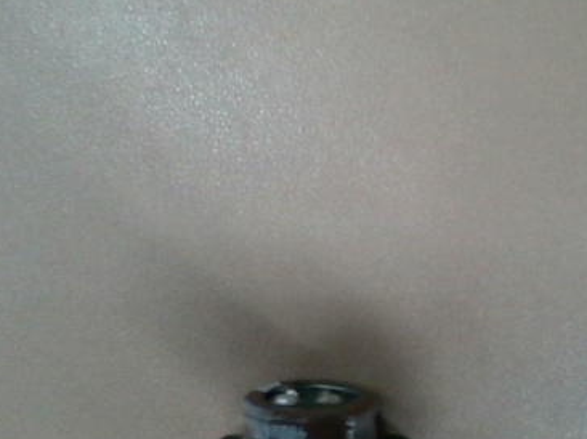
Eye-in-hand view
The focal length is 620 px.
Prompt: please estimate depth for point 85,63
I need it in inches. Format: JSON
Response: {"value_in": 6.3}

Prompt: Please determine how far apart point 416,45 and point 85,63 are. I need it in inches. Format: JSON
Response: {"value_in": 3.2}

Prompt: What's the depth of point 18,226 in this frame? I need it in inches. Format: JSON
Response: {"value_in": 6.3}

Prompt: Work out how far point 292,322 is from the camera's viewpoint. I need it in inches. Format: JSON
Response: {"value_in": 6.1}

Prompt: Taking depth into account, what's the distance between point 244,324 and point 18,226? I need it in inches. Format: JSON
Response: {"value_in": 2.4}

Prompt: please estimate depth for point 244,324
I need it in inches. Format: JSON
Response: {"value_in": 6.1}

